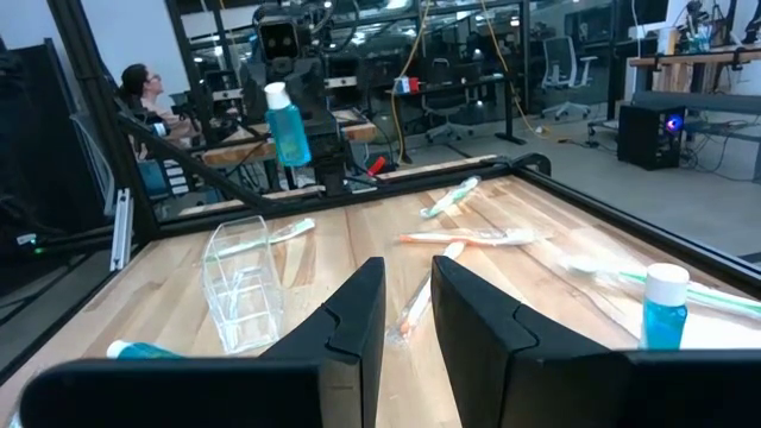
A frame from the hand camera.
Operator: Advance the TCP 10 centimetres along its approach direction: would it remain short of the toothbrush at column 706, row 296? Answer in JSON.
Robot: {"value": true}
Operator: How should I move, left or right, to get my gripper in line with the toothbrush at column 706, row 296? Answer in JSON.
Robot: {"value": "right"}
Operator: Find the gripper displacement, left-right and up-down in the camera view, that aligns it with the white cap at column 667, row 281. I need it in centimetres. Answer in JSON. Positive means left and up.
Robot: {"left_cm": -17.1, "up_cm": -7.0}
Operator: How far does the hand need to go straight ahead to be even with the bottle at column 664, row 310 in centimetres? Answer in JSON.
Robot: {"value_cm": 11.4}
